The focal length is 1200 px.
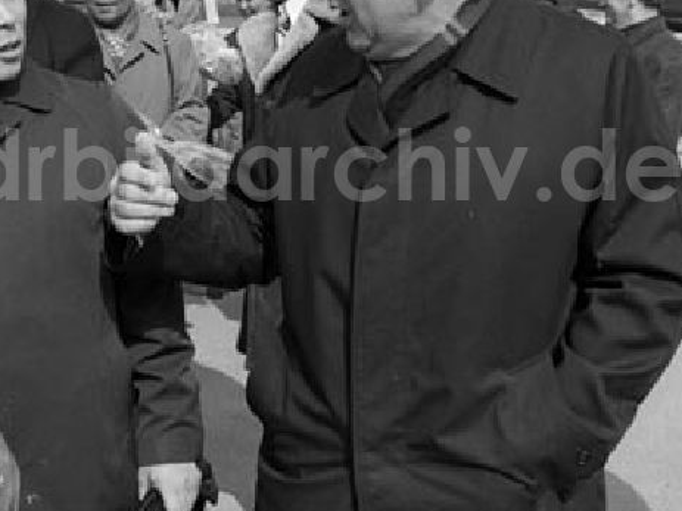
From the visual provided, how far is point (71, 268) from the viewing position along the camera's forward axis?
202cm

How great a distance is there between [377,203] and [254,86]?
2.29 meters

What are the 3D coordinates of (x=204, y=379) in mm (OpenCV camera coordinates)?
(-649, 584, 5722)

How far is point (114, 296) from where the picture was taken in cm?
215

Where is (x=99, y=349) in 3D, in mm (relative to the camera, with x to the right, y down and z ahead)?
(-415, 161, 2071)

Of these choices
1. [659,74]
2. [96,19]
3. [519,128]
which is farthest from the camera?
[659,74]

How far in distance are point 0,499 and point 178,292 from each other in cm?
52

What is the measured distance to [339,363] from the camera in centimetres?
191

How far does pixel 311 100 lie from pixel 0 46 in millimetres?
534

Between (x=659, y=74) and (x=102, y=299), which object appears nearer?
(x=102, y=299)

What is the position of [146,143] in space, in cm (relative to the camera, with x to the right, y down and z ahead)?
(-30, -17, 185)

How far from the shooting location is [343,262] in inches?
75.4

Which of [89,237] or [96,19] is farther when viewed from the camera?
[96,19]

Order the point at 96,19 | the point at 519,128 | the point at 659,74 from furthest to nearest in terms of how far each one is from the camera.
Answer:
1. the point at 659,74
2. the point at 96,19
3. the point at 519,128

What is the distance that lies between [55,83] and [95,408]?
58 cm

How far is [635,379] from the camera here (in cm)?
194

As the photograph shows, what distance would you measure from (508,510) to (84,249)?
815 millimetres

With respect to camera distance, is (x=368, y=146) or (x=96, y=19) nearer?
(x=368, y=146)

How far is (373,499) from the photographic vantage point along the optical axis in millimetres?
1870

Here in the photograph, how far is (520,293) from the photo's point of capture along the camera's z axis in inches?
75.0

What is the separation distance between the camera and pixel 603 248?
6.36 feet

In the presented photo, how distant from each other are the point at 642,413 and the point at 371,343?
3.89 m

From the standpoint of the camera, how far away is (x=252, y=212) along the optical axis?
2.09 m
